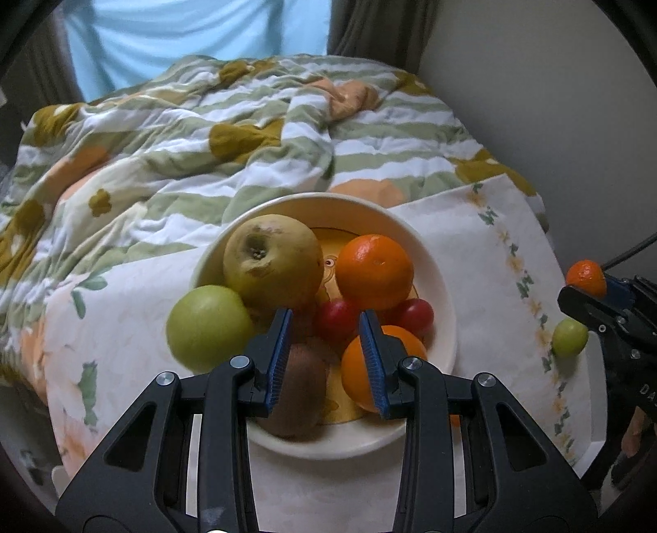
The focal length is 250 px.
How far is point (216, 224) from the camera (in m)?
0.427
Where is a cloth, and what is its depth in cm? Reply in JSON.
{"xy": [489, 247], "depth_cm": 25.0}
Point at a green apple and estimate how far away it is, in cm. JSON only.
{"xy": [208, 324], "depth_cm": 11.5}
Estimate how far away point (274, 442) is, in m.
0.121
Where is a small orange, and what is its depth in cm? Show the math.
Position in the image: (373, 267)
Edges: (334, 272), (413, 272)
Span in pixels = 413 - 334 = 79 px
Real span ≈ 5.6 cm
Distance = focal length · real span / span in pixels = 250 · 5.6 / 79 = 17.7 cm
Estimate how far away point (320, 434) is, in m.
0.138
